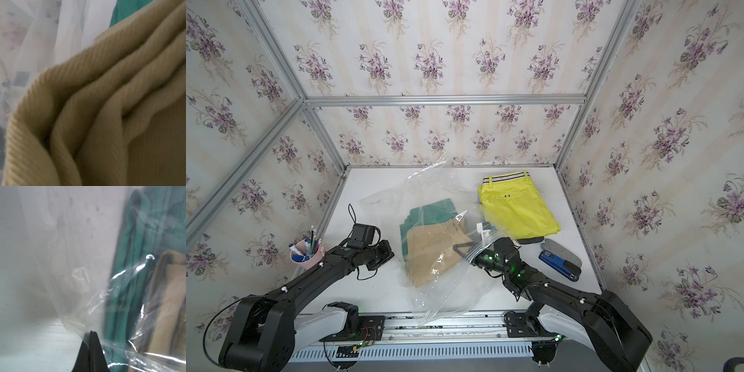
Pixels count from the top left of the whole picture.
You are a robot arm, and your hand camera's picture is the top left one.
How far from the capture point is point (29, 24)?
2.392 ft

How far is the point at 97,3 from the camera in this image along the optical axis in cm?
45.7

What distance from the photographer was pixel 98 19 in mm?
437

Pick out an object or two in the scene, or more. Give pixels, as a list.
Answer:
- tan trousers (166,152)

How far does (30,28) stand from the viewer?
732mm

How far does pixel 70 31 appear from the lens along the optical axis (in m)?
0.57

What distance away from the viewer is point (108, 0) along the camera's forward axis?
41.6 centimetres
